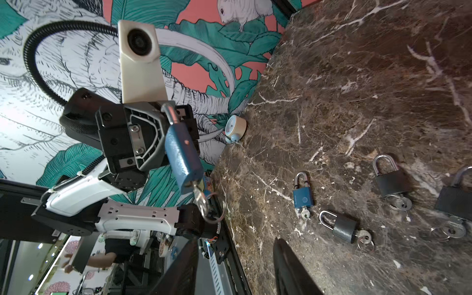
Q: Which way across the photo must the blue padlock seen at column 302, row 193 be dragged so that it reaches the black padlock seen at column 392, row 181? Answer right or left.
A: right
Q: Destination is the black padlock seen at column 392, row 181. Moving the blue padlock seen at column 302, row 193 there: closer to the camera or farther from the camera?
A: closer
